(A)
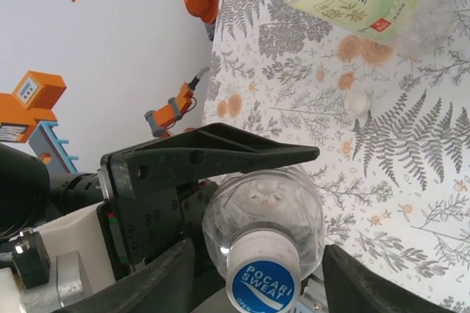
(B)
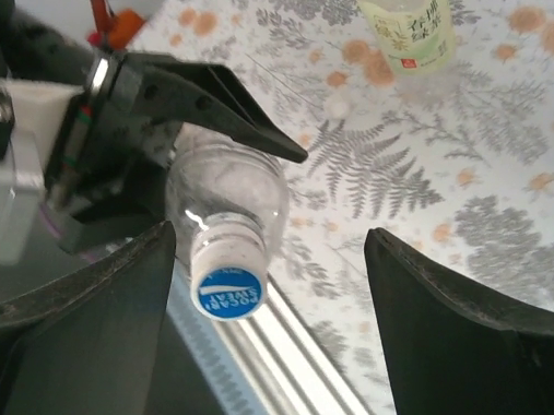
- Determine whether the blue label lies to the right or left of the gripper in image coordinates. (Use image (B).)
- Left
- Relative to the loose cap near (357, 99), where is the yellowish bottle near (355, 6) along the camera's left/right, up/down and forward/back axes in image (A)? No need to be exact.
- Left by 2 inches, up by 1 inch and back by 6 inches
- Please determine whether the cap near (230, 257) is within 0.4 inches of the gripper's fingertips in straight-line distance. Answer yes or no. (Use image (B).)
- No
